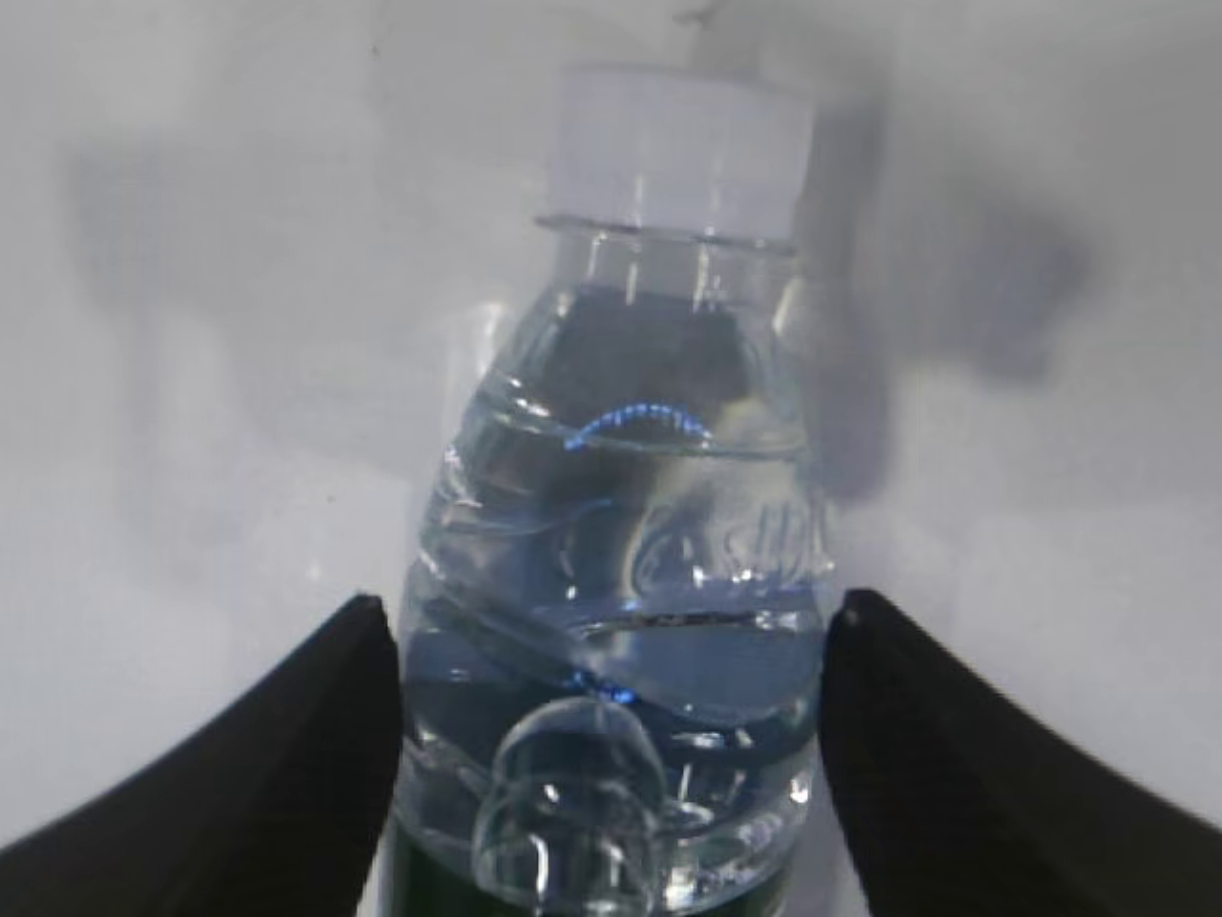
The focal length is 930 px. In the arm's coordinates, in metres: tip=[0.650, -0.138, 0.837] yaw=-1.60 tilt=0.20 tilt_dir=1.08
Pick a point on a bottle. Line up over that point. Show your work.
Bottle: at (613, 625)
Where the gripper would land: (604, 617)
Error right in the image ≈ 0.001 m
Error up in the image ≈ 0.000 m
Image right, in the arm's axes = (cos(yaw), sin(yaw)) = (cos(-1.60), sin(-1.60)) = (-0.029, -1.000)
Image up, in the arm's axes = (-sin(yaw), cos(yaw)) = (1.000, -0.029)
Move = error right · image right + error up · image up = 0.001 · (-0.029, -1.000) + 0.000 · (1.000, -0.029) = (0.000, -0.001) m
Target = tip + move = (0.650, -0.138) + (0.000, -0.001) = (0.650, -0.139) m
Length of the move = √(0.000² + (-0.001)²) = 0.001 m
Lined up to begin with (within 0.02 m)? 0.001 < 0.02, so yes
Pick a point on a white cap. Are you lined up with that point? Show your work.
White cap: at (680, 151)
Where the gripper would land: (604, 617)
Error right in the image ≈ 0.004 m
Error up in the image ≈ 0.055 m
Image right, in the arm's axes = (cos(yaw), sin(yaw)) = (cos(-1.60), sin(-1.60)) = (-0.029, -1.000)
Image up, in the arm's axes = (-sin(yaw), cos(yaw)) = (1.000, -0.029)
Move = error right · image right + error up · image up = 0.004 · (-0.029, -1.000) + 0.055 · (1.000, -0.029) = (0.055, -0.006) m
Target = tip + move = (0.650, -0.138) + (0.055, -0.006) = (0.705, -0.144) m
Length of the move = √(0.055² + (-0.006)²) = 0.055 m
Lined up (within 0.02 m)? 0.055 ≥ 0.02, so no
